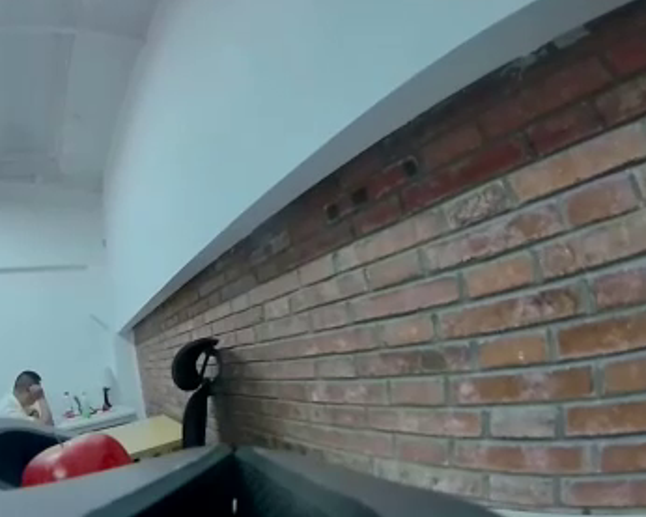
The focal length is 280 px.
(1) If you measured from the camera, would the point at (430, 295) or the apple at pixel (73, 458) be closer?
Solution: the apple at pixel (73, 458)
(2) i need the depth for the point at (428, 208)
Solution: 50.9 centimeters
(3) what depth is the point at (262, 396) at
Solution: 76.7 centimeters
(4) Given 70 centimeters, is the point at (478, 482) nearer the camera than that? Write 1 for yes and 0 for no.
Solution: 1
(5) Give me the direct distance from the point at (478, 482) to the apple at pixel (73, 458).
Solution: 57.2 centimeters
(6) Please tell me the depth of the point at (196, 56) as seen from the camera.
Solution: 84.2 centimeters
